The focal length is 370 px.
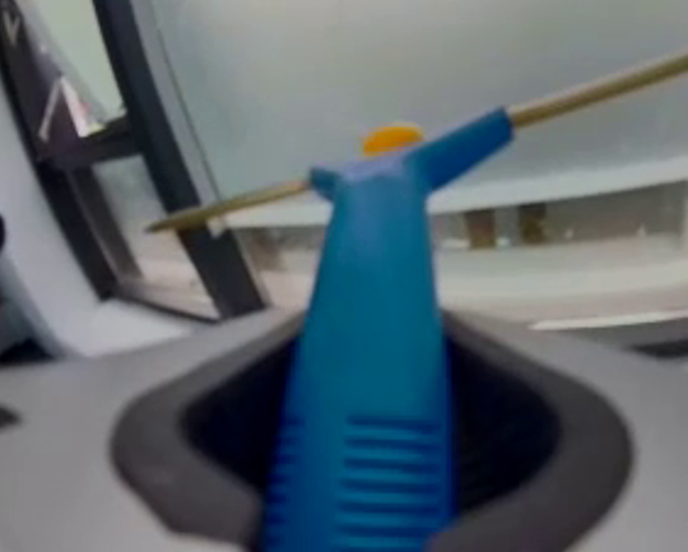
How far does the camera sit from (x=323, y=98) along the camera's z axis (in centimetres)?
65.7

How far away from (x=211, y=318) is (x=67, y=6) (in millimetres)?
1235

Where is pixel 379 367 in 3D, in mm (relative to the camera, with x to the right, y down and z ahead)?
(8, 22, 92)

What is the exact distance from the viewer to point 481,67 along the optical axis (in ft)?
1.637

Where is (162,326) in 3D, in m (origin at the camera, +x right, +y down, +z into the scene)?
(-0.668, 0.214, 1.373)

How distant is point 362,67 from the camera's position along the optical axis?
1.906 feet

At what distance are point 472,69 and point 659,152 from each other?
14.16 inches

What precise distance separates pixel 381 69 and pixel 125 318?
1.445 metres

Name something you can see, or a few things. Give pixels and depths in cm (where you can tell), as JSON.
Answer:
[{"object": "handle", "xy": [359, 445], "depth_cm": 8.8}, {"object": "blade", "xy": [620, 86]}]

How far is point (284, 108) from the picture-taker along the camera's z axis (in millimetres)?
709

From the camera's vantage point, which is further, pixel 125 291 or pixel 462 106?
pixel 125 291

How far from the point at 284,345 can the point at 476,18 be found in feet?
1.915

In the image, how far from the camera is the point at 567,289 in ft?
2.737

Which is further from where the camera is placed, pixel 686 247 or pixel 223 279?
pixel 223 279

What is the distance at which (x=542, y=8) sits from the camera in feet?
1.312

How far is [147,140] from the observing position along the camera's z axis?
79.4 cm

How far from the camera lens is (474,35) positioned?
46.9 centimetres

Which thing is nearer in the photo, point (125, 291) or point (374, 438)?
point (374, 438)
